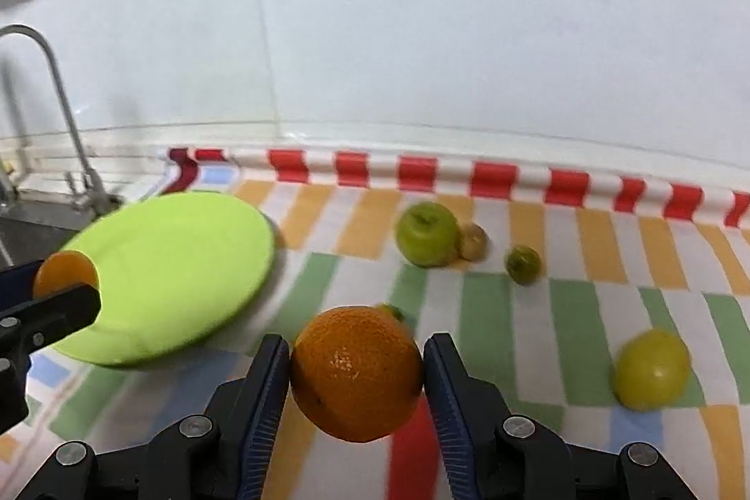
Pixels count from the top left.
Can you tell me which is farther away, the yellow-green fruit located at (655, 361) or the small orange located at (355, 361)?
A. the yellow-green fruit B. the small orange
A.
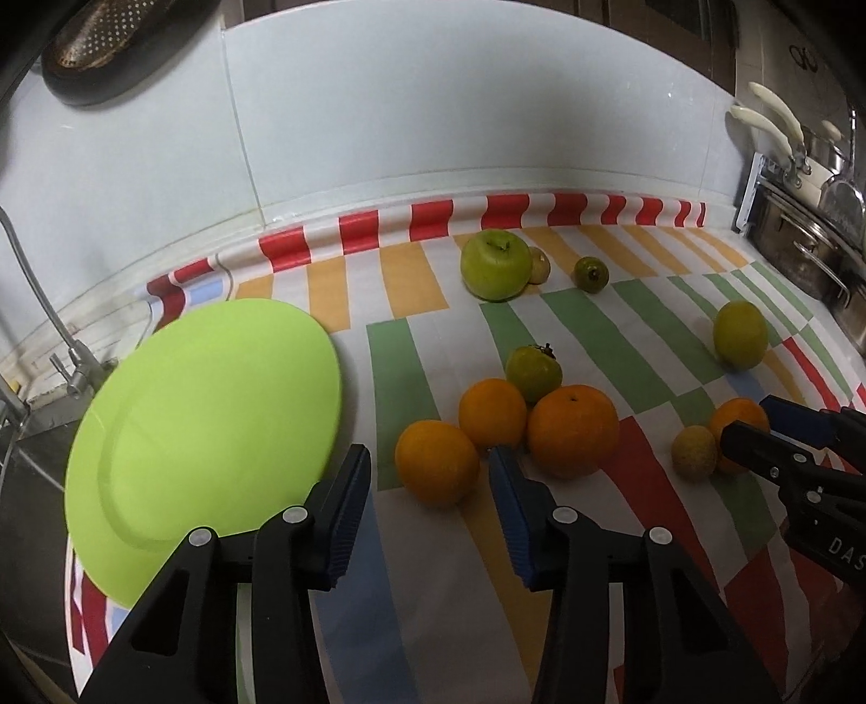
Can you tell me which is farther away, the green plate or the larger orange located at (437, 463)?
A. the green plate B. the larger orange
A.
